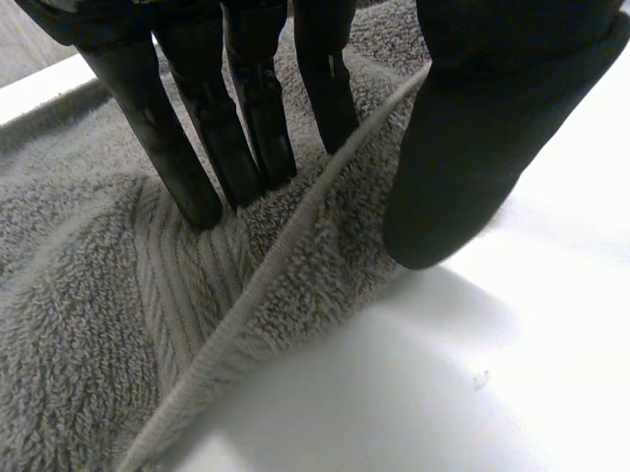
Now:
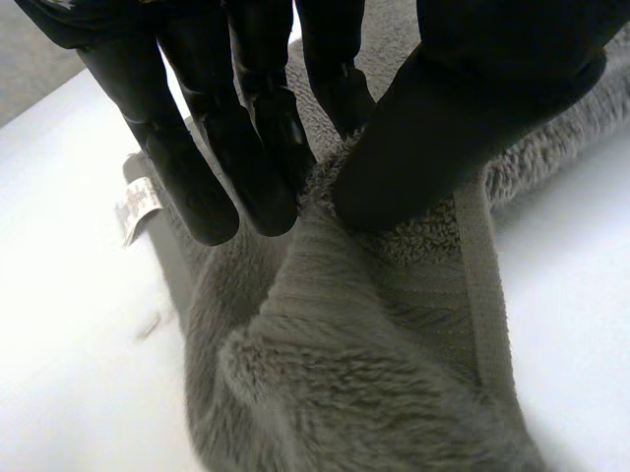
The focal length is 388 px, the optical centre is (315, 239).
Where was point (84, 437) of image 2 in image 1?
out of view
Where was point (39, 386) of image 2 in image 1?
out of view
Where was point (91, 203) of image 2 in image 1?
out of view
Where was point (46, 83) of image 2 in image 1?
out of view
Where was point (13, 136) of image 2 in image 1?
out of view
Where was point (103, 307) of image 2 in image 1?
out of view
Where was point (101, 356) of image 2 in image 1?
out of view
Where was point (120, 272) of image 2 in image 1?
out of view
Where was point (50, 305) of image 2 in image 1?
out of view
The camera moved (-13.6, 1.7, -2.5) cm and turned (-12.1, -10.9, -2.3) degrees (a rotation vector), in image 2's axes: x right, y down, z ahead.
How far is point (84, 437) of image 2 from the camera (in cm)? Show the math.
Same point in image 1: out of view, so can't triangulate
Estimated depth: about 20.1 cm
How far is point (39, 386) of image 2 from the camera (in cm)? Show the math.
Same point in image 1: out of view, so can't triangulate
Estimated depth: about 23.1 cm
